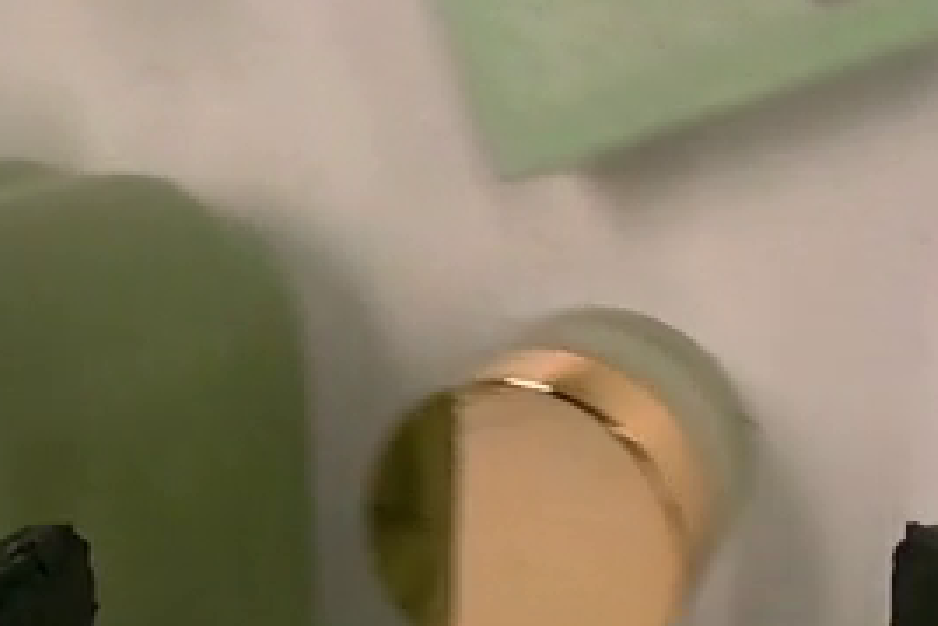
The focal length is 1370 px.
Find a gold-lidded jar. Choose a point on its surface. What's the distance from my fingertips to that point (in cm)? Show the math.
Where the fingertips would meet: pixel (484, 553), depth ≈ 14.9 cm
Gold-lidded jar: pixel (537, 526), depth ≈ 21.6 cm
Forward = object depth − fingertip depth = 21.6 − 14.9 = 6.7 cm
Right of the fingertips ≈ 0.6 cm
Down from the fingertips ≈ 0.3 cm
Distance = √(forward² + right² + down²) = √(6.7² + 0.6² + 0.3²) = 6.7 cm
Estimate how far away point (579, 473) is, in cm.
21.1
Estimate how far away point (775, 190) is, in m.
0.232
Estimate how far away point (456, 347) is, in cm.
26.5
